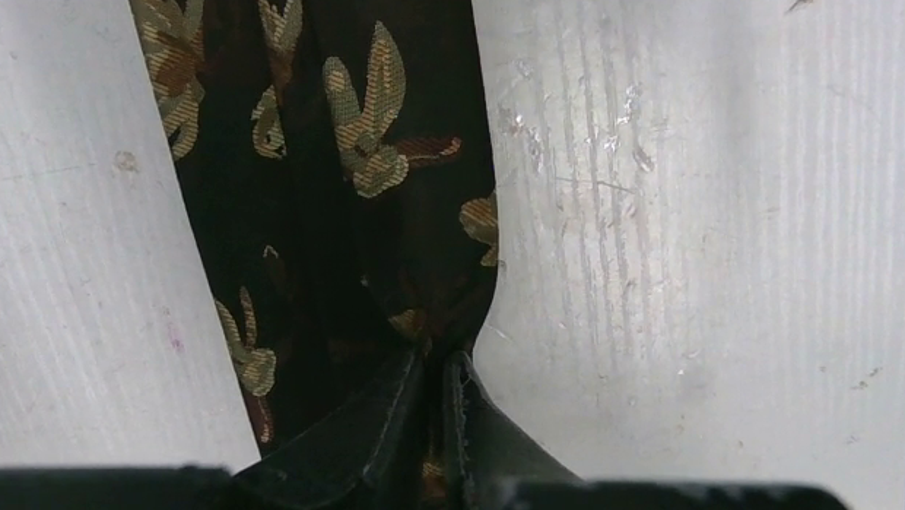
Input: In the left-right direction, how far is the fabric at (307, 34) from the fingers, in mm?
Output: 26 millimetres left, roughly.
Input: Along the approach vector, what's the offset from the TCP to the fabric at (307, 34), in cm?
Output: Still 4 centimetres.
